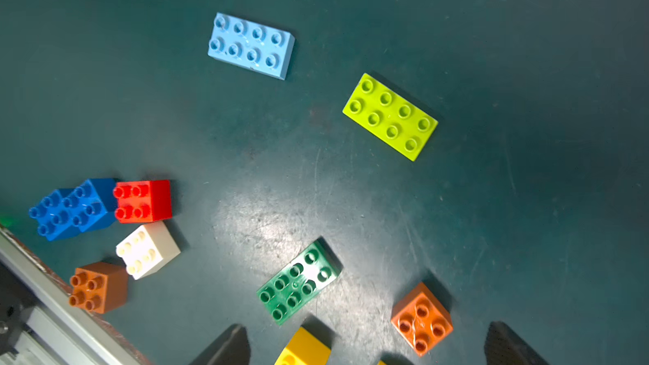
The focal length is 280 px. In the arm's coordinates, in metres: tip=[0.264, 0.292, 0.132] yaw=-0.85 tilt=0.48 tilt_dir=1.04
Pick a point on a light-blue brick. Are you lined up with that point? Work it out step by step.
Light-blue brick: pixel (246, 44)
Spot straight below the gripper: (386, 252)
Gap right in the image ≈ -0.111 m
Gap up in the image ≈ 0.152 m
Image right, in the arm's axes = (cos(yaw), sin(yaw)) = (cos(-0.85), sin(-0.85)) = (0.660, -0.751)
Image up, in the arm's axes = (-sin(yaw), cos(yaw)) = (0.751, 0.660)
Move = gap right × image right + gap up × image up = -0.111 × (0.660, -0.751) + 0.152 × (0.751, 0.660) = (0.041, 0.184) m
Goal = tip + move = (0.264, 0.292) + (0.041, 0.184) = (0.305, 0.476) m
Distance to move = √(0.041² + 0.184²) = 0.189 m
Lined up (within 0.02 m)? 0.189 ≥ 0.02, so no
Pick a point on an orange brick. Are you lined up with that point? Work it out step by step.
Orange brick: pixel (421, 318)
Spot straight below the gripper: (386, 252)
Gap right in the image ≈ 0.026 m
Gap up in the image ≈ -0.037 m
Image right, in the arm's axes = (cos(yaw), sin(yaw)) = (cos(-0.85), sin(-0.85)) = (0.660, -0.751)
Image up, in the arm's axes = (-sin(yaw), cos(yaw)) = (0.751, 0.660)
Move = gap right × image right + gap up × image up = 0.026 × (0.660, -0.751) + (-0.037) × (0.751, 0.660) = (-0.011, -0.044) m
Goal = tip + move = (0.264, 0.292) + (-0.011, -0.044) = (0.253, 0.248) m
Distance to move = √((-0.011)² + (-0.044)²) = 0.045 m
Lined up (within 0.02 m)? 0.045 ≥ 0.02, so no
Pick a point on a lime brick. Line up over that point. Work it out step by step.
Lime brick: pixel (377, 107)
Spot straight below the gripper: (386, 252)
Gap right in the image ≈ -0.006 m
Gap up in the image ≈ 0.102 m
Image right, in the arm's axes = (cos(yaw), sin(yaw)) = (cos(-0.85), sin(-0.85)) = (0.660, -0.751)
Image up, in the arm's axes = (-sin(yaw), cos(yaw)) = (0.751, 0.660)
Move = gap right × image right + gap up × image up = -0.006 × (0.660, -0.751) + 0.102 × (0.751, 0.660) = (0.073, 0.072) m
Goal = tip + move = (0.264, 0.292) + (0.073, 0.072) = (0.337, 0.364) m
Distance to move = √(0.073² + 0.072²) = 0.103 m
Lined up before moving (within 0.02 m)? 0.103 ≥ 0.02, so no
